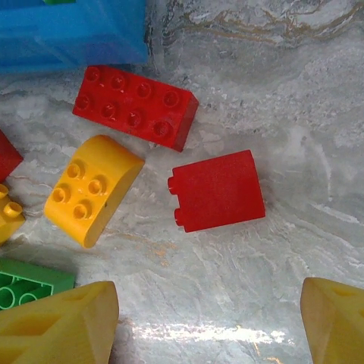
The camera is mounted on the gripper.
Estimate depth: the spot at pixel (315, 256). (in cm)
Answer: 15.2
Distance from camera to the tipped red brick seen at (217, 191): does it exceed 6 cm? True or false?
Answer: True.
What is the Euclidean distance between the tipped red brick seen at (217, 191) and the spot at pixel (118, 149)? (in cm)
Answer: 7.1
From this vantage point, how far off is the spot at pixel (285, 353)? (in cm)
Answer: 15.5
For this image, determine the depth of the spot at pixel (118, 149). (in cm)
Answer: 17.7
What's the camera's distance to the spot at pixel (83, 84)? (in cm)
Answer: 17.1
